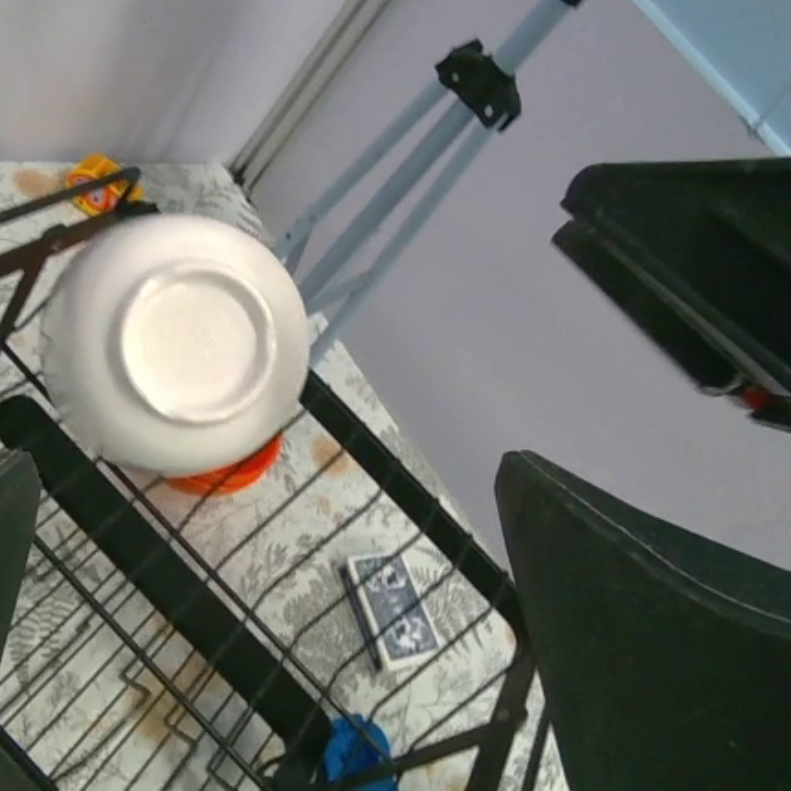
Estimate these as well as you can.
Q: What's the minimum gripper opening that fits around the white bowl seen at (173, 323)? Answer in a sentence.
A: That'd be about 9.9 cm.
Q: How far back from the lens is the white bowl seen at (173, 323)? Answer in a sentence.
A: The camera is 28.6 cm from the white bowl seen at (173, 323).
